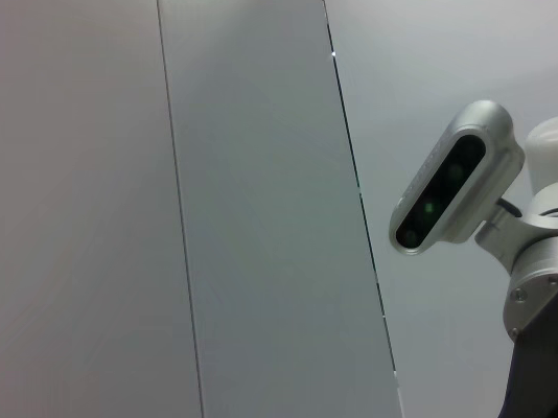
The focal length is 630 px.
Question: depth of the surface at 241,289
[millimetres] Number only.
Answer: 652

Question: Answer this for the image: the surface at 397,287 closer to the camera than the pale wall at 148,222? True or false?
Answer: False.

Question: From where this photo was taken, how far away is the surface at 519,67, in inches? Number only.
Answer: 31.3

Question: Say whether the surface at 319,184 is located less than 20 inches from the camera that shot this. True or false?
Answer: False.

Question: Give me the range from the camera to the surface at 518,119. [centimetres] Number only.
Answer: 78.9

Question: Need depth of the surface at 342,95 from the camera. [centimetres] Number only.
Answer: 94.1

